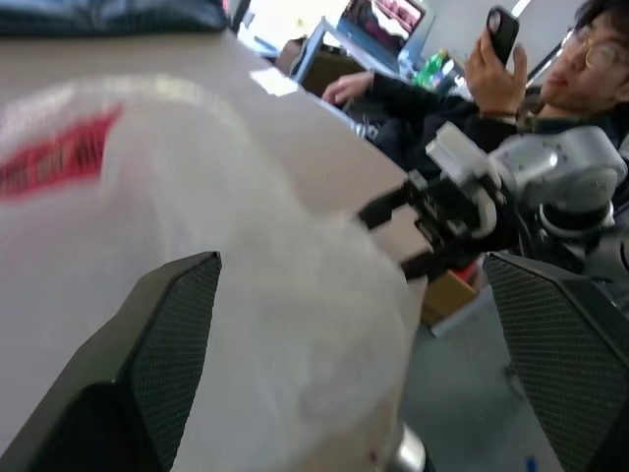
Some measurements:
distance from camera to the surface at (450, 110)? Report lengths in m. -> About 1.066m from the camera.
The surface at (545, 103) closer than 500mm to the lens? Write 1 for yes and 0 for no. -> 0
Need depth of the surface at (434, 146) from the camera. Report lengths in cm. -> The surface at (434, 146) sits about 31.2cm away.
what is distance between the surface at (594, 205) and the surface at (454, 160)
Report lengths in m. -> Around 0.140m, point to point.
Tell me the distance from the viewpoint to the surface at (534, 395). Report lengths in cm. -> Roughly 8.0cm.
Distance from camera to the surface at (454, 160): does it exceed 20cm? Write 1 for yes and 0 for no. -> 1
